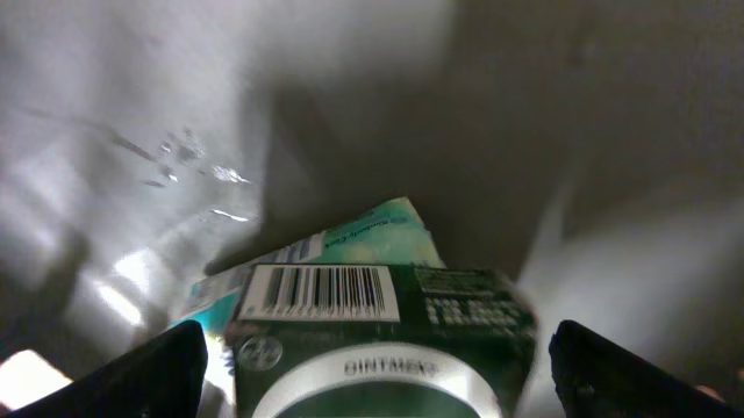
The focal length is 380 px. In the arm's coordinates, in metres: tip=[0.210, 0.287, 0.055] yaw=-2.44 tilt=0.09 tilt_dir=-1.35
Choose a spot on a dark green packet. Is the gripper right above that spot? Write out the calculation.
Dark green packet: pixel (363, 340)
Spot straight below the gripper: (367, 275)
Error right in the picture ≈ -0.002 m
Error up in the picture ≈ 0.016 m (as if seen from straight overhead; perspective puts the point's pixel below the landing spot)
Picture right, in the arm's axes = (cos(yaw), sin(yaw)) = (cos(-2.44), sin(-2.44)) = (-0.764, -0.645)
Picture up, in the arm's axes = (-sin(yaw), cos(yaw)) = (0.645, -0.764)
Move = error right × picture right + error up × picture up = -0.002 × (-0.764, -0.645) + 0.016 × (0.645, -0.764) = (0.012, -0.011) m
Goal = tip + move = (0.210, 0.287) + (0.012, -0.011) = (0.222, 0.276) m
Length of the move = √(0.012² + (-0.011)²) = 0.016 m
Lined up (within 0.02 m)? 0.016 < 0.02, so yes
